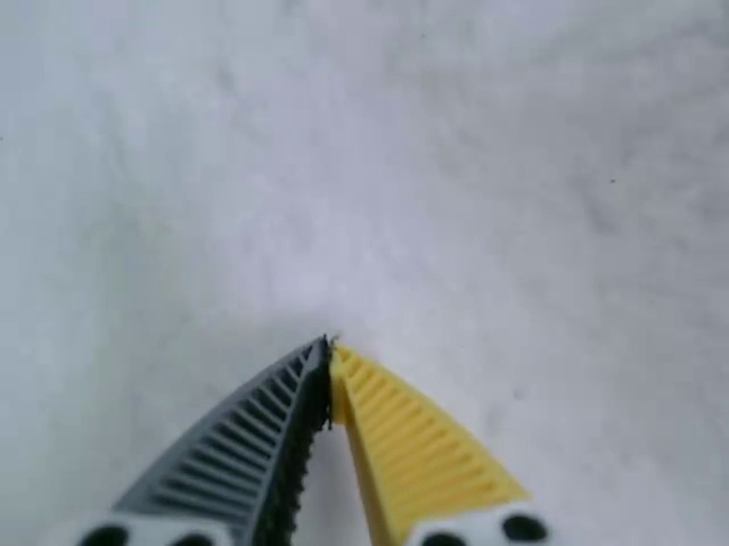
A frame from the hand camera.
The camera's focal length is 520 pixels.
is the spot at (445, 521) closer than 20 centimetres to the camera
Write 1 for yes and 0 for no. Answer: 1
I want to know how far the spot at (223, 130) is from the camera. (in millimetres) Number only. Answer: 150
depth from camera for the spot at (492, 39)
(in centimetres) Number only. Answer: 13.5
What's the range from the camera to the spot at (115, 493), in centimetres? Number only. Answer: 14.8
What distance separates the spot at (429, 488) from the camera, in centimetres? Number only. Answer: 8.6
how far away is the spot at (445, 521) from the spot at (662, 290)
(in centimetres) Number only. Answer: 8.1
